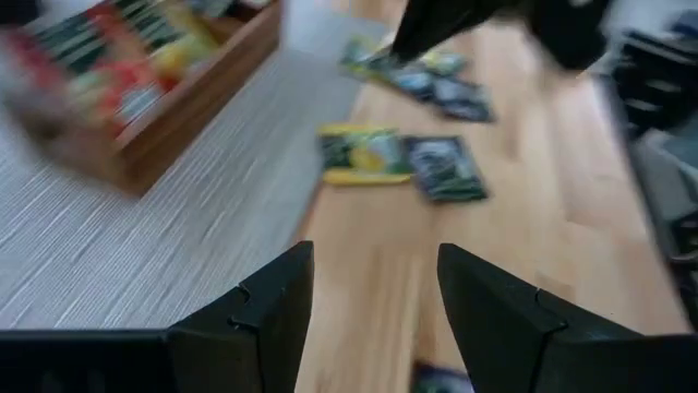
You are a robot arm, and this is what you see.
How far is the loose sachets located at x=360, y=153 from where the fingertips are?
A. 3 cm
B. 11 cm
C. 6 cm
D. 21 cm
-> D
